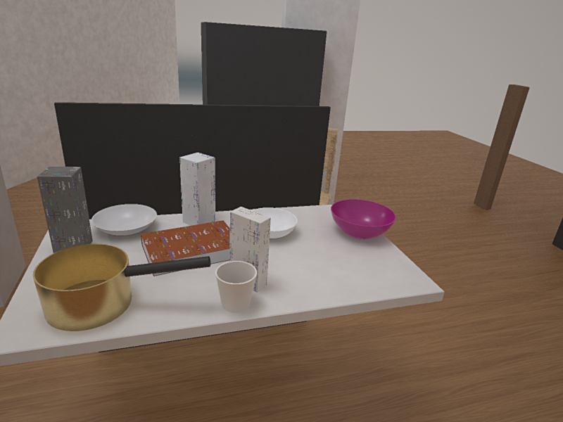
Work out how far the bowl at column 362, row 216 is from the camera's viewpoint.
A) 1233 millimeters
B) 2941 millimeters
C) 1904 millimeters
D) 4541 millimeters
A
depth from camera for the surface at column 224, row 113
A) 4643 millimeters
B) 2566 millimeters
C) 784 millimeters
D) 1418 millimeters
D
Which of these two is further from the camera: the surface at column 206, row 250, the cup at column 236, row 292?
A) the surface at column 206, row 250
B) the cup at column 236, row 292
A
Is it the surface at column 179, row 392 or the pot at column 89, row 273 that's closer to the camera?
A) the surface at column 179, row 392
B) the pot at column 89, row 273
B
